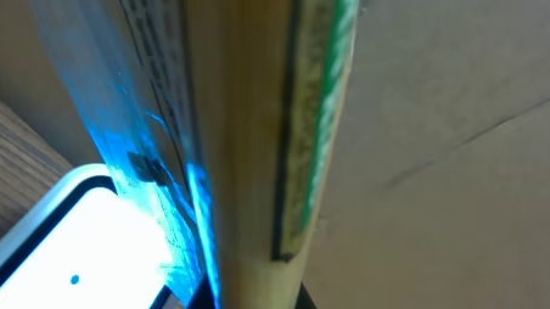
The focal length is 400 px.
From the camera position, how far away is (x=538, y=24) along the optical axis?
0.191 meters

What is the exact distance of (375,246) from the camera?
29.0cm

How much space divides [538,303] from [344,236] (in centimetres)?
13.9

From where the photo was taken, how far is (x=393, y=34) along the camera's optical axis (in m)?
0.210

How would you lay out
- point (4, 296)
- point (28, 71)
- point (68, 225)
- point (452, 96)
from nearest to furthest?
point (4, 296)
point (68, 225)
point (452, 96)
point (28, 71)

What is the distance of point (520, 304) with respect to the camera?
0.289 metres

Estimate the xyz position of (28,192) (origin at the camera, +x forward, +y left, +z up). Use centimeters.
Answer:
(26.4, 17.0, -2.6)

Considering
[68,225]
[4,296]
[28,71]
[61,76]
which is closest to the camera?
[4,296]

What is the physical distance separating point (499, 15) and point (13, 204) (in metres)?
0.305

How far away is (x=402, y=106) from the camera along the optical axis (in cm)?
23.0

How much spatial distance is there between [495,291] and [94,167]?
0.279 m

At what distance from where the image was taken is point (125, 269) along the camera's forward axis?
0.663 ft

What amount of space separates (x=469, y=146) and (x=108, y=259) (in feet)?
0.683

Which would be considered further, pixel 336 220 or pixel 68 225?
pixel 336 220

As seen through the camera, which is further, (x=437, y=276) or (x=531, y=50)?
(x=437, y=276)

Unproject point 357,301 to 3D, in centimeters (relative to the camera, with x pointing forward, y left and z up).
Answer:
(32.2, -6.5, -11.7)

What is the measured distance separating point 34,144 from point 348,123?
22.7 cm

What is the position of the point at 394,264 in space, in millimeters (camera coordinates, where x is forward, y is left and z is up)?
(294, -87, -80)

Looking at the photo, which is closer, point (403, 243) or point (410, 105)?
point (410, 105)

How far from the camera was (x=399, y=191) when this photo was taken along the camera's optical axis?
26.2 cm

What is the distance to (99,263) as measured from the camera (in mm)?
194

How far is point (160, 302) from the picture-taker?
208 millimetres

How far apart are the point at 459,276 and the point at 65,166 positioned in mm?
301
